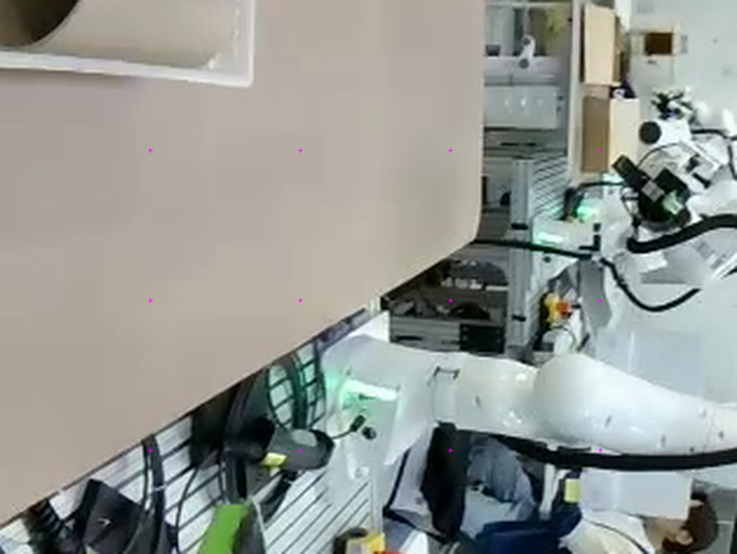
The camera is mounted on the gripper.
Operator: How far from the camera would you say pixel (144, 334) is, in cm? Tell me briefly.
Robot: Somewhere near 66.1 cm.
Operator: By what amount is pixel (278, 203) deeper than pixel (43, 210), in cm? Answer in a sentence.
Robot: It's 33.4 cm deeper.
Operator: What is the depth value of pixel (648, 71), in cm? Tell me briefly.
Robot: 494.0 cm or so.
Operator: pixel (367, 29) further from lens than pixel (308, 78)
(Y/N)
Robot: Y
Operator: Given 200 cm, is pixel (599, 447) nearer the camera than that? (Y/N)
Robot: Y
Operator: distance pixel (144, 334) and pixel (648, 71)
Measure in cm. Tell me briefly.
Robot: About 486.0 cm, straight-line.
